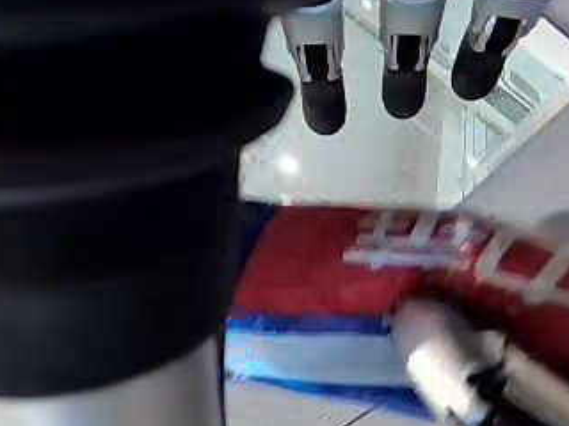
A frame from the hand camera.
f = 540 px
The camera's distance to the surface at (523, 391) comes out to 4.0 inches.
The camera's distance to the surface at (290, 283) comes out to 5.6 inches.
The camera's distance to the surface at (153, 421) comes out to 2.8 inches.
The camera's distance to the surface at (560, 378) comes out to 4.2 inches.
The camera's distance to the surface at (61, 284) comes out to 2.3 inches.
